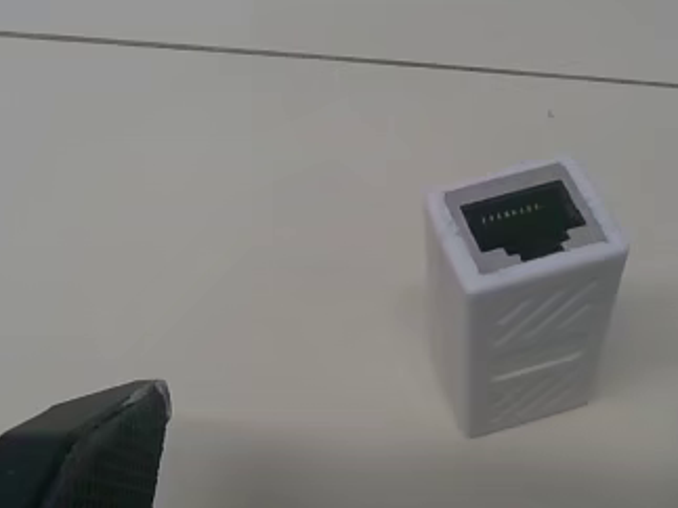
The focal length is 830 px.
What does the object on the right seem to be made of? It seems to be made mostly of plastic.
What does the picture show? A white Ethernet coupler stands upright on a pale surface, with a dark gripper finger at the lower left.
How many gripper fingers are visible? Just one
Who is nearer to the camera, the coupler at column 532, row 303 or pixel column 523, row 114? The coupler at column 532, row 303
